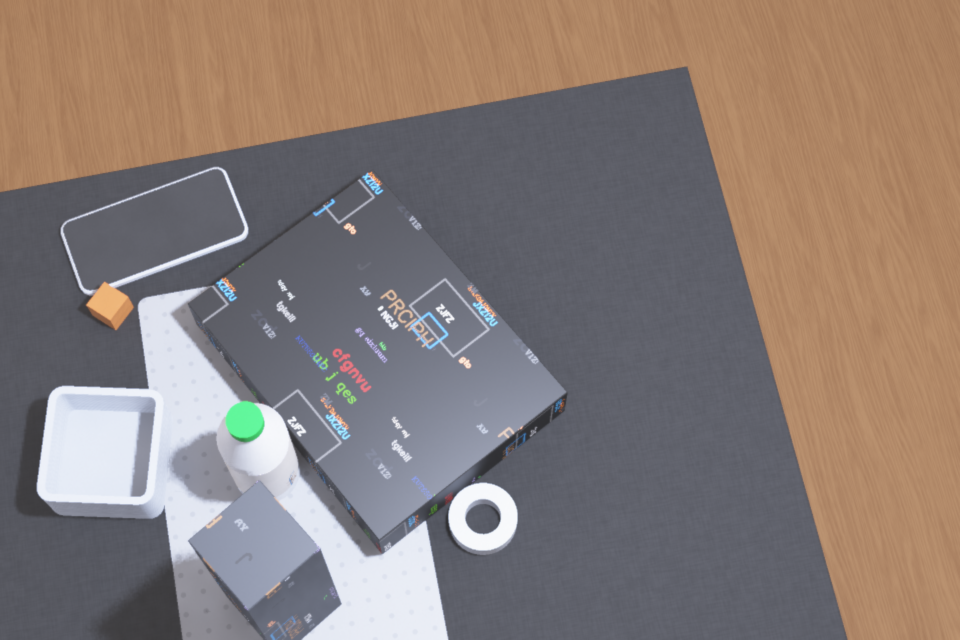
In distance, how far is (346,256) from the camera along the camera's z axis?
4.960 ft

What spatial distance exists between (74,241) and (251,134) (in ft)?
3.579

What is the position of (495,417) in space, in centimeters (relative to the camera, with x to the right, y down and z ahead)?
(1.3, 8.3, 146.1)

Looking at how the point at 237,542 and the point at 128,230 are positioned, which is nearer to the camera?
the point at 237,542

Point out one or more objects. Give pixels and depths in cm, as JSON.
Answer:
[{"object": "box", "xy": [267, 566], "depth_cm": 125.1}, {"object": "bin", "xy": [105, 452], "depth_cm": 150.3}]

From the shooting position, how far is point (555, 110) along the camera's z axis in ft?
5.335

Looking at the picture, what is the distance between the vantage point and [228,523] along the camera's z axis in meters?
1.262

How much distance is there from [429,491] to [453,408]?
0.249 feet

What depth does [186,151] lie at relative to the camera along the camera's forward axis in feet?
8.622

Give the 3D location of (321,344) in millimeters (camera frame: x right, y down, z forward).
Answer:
(-138, 21, 1483)

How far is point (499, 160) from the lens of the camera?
63.30 inches

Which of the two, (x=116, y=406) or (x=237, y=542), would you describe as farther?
(x=116, y=406)

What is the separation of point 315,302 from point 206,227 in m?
0.150

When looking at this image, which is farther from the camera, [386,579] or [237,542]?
[386,579]

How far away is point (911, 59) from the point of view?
2687mm

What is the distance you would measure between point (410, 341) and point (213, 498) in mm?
221

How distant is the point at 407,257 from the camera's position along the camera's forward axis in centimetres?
151.2

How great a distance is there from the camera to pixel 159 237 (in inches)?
61.84
